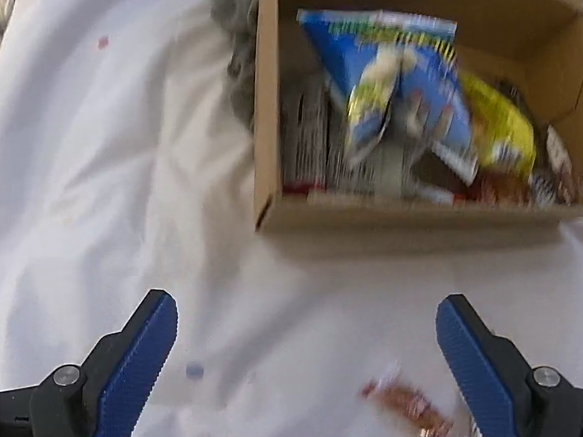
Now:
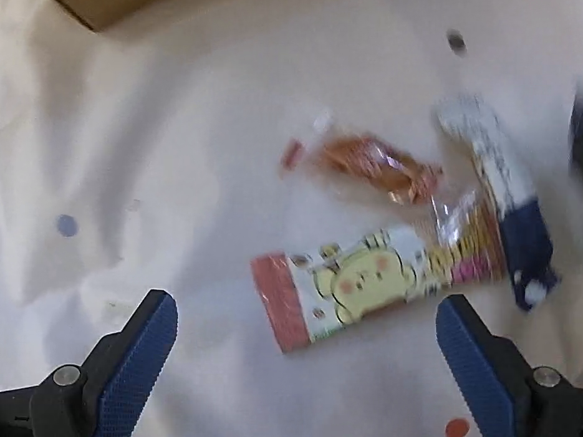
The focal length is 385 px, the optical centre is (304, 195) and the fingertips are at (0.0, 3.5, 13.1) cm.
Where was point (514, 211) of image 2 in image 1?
out of view
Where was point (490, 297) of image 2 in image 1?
out of view
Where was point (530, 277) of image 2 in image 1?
out of view
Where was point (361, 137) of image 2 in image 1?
[414, 392]
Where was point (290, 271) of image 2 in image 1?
out of view
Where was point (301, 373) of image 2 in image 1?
out of view
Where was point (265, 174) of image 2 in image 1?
[348, 394]
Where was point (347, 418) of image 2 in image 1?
out of view
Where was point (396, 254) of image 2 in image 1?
out of view
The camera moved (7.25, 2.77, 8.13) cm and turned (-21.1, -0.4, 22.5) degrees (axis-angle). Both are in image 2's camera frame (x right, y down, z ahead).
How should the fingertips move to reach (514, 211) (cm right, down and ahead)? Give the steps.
Match in image 1: out of view, so can't triangulate
Depth: about 13.2 cm
Right of the camera: about 8.1 cm
Down from the camera: about 0.6 cm
Offset = (right, down, depth) - fingertips = (8.1, 0.6, 13.2) - (0.0, 3.5, 13.1) = (8.1, -2.9, 0.1) cm
Between the fingers? no
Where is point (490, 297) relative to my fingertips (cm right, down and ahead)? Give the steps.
Match in image 1: out of view, so can't triangulate
Depth: about 14.4 cm
Right of the camera: about 7.8 cm
Down from the camera: about 4.3 cm
Offset = (right, down, depth) - fingertips = (7.8, 4.3, 14.4) - (0.0, 3.5, 13.1) = (7.8, 0.8, 1.3) cm
Between the fingers? no
